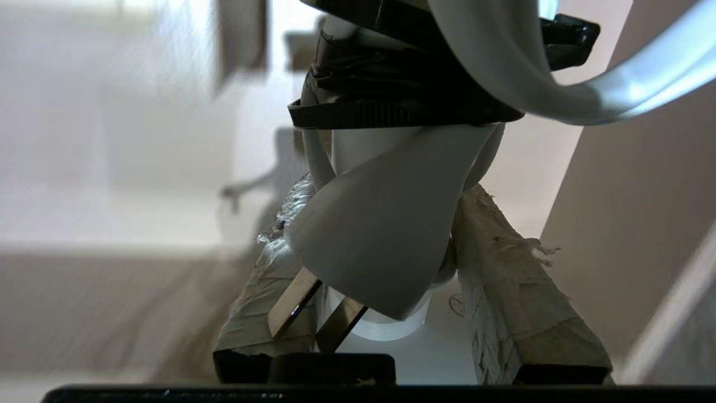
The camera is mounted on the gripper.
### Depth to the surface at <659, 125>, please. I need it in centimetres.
about 29.5 cm

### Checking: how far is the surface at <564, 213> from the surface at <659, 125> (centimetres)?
about 13.8 cm

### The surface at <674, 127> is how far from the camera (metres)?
about 0.283 m

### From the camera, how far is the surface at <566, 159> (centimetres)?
about 40.7 cm

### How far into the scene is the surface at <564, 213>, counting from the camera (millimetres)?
about 409 mm

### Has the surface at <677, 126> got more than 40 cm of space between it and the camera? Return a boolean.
false

